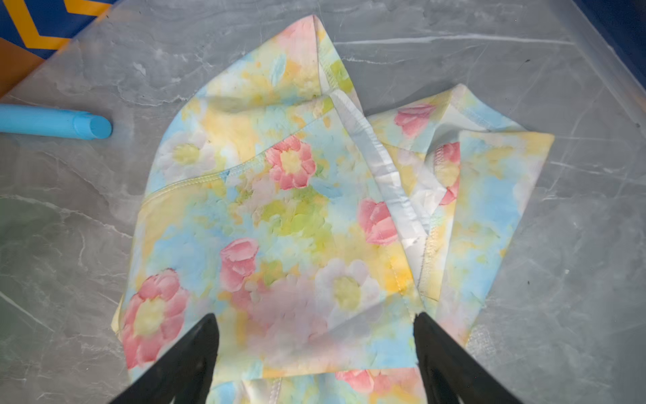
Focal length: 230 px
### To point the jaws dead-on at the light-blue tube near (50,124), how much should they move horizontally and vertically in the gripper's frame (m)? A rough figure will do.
0.31 metres to the left, 0.04 metres up

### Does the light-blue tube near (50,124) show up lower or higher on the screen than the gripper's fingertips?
higher

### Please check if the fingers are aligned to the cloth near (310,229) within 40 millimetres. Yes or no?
yes

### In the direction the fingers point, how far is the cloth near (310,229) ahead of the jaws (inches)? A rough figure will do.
approx. 4 inches

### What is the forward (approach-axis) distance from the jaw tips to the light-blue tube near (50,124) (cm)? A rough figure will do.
approx. 21 centimetres

